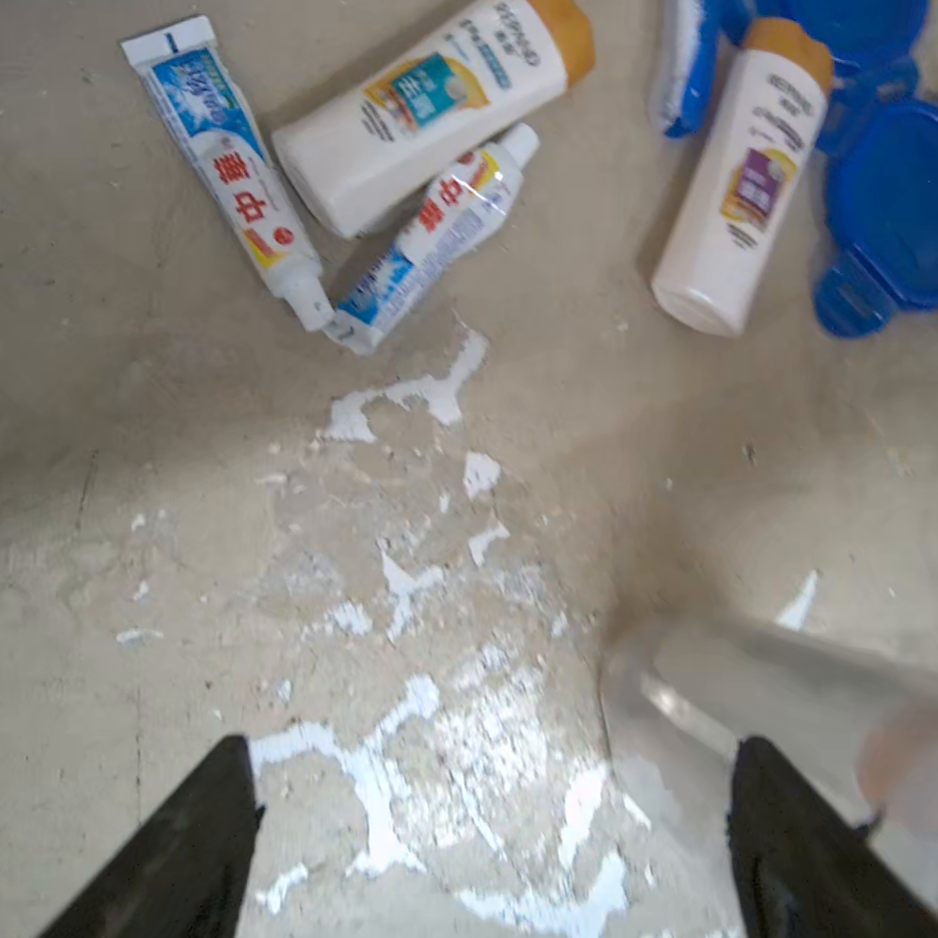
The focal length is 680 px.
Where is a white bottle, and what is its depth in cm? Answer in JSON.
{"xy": [770, 115], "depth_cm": 25.4}
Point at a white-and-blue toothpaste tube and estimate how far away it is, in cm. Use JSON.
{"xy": [175, 57], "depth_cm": 22.1}
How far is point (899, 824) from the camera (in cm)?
13.5
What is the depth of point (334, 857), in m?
0.218
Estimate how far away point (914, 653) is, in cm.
28.1
